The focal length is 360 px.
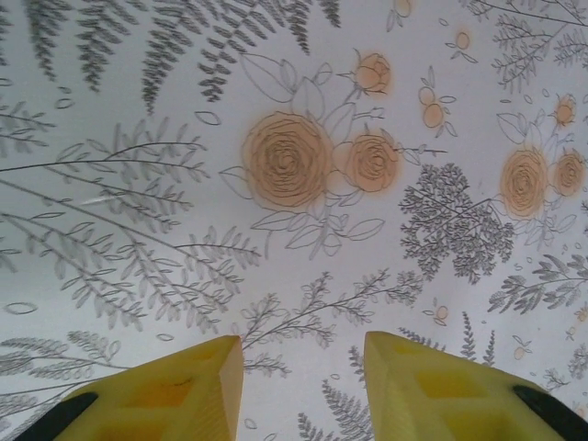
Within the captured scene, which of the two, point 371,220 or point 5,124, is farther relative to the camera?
point 371,220

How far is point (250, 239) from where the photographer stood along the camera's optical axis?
0.475 feet

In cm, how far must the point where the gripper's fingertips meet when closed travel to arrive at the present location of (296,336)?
6.5

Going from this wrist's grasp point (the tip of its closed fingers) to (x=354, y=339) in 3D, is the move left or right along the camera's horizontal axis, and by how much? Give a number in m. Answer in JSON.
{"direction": "right", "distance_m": 0.025}

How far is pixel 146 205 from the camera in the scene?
0.128 metres

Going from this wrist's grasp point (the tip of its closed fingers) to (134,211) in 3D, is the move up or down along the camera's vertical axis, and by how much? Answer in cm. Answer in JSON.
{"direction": "up", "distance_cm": 3.8}

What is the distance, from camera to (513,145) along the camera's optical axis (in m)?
0.200

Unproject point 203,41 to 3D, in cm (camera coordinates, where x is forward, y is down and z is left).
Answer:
(13.1, -6.6, 3.5)

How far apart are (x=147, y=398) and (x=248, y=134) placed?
0.099 m

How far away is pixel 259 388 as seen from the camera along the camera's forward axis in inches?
5.98

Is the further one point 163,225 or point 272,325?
point 272,325

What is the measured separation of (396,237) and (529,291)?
110mm

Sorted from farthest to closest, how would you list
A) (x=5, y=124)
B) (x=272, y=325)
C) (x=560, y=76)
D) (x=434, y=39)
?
(x=560, y=76), (x=434, y=39), (x=272, y=325), (x=5, y=124)

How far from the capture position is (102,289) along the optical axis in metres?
0.125

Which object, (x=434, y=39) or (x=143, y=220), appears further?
(x=434, y=39)

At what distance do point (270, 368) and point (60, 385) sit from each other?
77 millimetres

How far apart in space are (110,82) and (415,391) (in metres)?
0.128

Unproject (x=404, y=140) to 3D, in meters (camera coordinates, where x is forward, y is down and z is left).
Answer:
(0.170, -0.039, -0.051)

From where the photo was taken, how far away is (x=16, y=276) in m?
0.115

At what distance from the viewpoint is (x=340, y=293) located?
0.537ft

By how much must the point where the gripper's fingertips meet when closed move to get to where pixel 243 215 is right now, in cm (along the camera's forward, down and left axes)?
(4.9, -3.7, 2.3)

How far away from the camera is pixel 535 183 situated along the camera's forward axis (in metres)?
0.210

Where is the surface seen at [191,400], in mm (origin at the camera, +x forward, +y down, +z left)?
(62, 31, 18)

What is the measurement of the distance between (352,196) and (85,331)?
0.383 ft

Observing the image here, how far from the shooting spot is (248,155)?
141 mm

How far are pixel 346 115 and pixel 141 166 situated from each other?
8.7 centimetres

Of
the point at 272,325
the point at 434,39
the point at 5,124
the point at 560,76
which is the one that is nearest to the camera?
the point at 5,124
